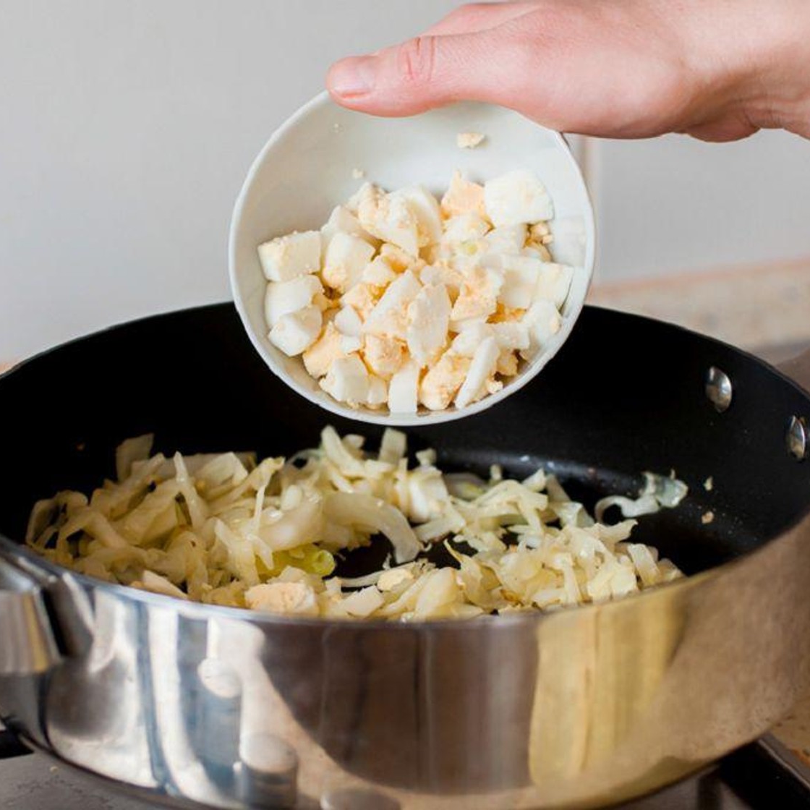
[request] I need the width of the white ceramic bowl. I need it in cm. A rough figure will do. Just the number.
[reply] 12
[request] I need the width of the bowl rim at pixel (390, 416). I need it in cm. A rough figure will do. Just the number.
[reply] 11
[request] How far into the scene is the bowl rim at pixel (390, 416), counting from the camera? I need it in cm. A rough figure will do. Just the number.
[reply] 71
